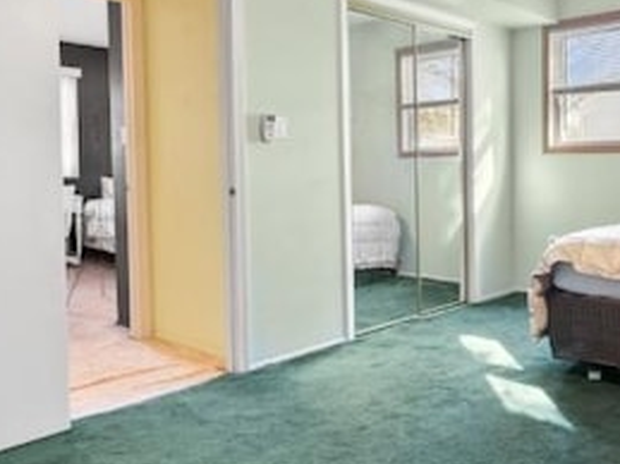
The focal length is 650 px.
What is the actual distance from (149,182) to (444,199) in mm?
1938

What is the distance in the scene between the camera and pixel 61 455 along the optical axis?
8.91ft

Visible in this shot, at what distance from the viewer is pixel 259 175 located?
3490 mm

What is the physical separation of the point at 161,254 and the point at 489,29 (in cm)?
280

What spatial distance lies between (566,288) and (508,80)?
2.41m

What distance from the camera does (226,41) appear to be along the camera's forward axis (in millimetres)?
3363

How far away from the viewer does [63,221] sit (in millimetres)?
2889

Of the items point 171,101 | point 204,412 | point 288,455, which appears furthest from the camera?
point 171,101

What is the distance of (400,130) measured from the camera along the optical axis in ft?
14.4

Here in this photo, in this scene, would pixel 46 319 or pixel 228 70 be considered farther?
pixel 228 70

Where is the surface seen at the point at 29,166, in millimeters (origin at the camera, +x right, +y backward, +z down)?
(-1006, -2772, -265)

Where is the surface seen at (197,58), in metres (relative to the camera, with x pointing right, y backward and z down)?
(-0.57, -3.74, -0.96)

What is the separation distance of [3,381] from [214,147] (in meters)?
1.45

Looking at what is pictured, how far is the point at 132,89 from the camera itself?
416 centimetres

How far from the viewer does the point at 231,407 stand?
3.03 metres

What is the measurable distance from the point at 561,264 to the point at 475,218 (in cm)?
166

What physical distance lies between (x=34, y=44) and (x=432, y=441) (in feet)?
6.98

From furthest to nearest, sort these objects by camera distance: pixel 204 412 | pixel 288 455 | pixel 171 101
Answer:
pixel 171 101, pixel 204 412, pixel 288 455

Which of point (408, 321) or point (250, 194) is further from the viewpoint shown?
point (408, 321)

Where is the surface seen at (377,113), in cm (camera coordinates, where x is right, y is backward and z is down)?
(47, -428, -80)

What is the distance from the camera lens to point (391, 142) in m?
4.37

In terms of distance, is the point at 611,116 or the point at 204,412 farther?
the point at 611,116

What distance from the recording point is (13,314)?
9.14 feet
